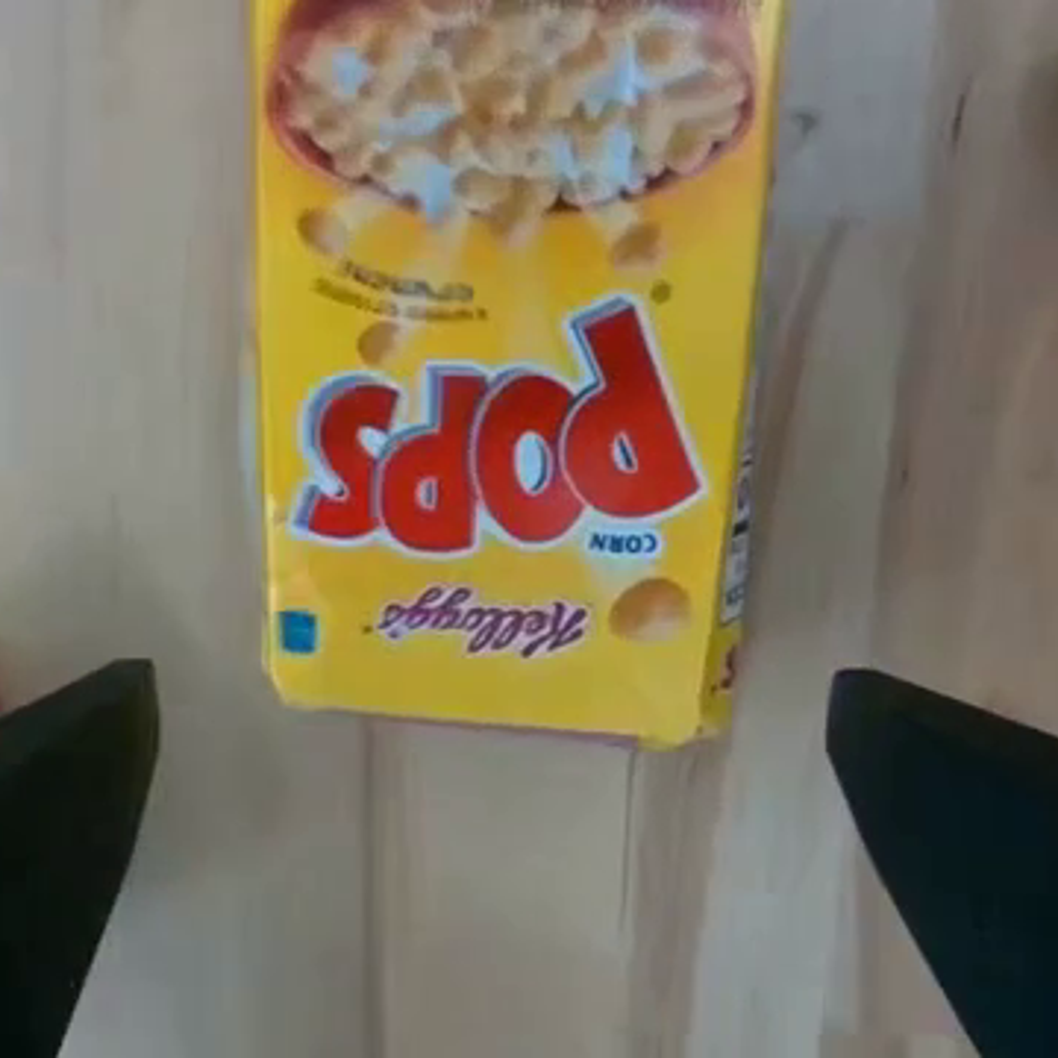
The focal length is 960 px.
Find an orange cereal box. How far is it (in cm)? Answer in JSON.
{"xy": [509, 145], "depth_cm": 13.0}
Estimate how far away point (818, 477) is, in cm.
17.6
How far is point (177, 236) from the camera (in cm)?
18.1
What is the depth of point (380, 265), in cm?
13.7
